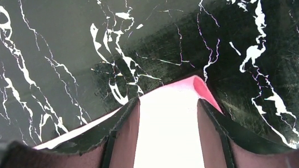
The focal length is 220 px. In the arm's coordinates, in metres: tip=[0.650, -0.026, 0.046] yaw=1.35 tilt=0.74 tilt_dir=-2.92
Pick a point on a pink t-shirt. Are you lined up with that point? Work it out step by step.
Pink t-shirt: pixel (203, 89)
Where the gripper would land if lowered straight down: (180, 92)
Error right in the image ~ 0.018 m
Error up in the image ~ 0.005 m
Image right, in the arm's axes = (cos(yaw), sin(yaw)) = (cos(1.35), sin(1.35)) = (0.219, 0.976)
Image up, in the arm's axes = (-sin(yaw), cos(yaw)) = (-0.976, 0.219)
Move = error right * image right + error up * image up = 0.018 * (0.219, 0.976) + 0.005 * (-0.976, 0.219) = (-0.001, 0.019) m
New position = tip + move = (0.650, -0.026) + (-0.001, 0.019) = (0.649, -0.007) m
Length of the move = sqrt((-0.001)**2 + 0.019**2) = 0.019 m
Lined up (within 0.02 m)? 0.019 < 0.02, so yes
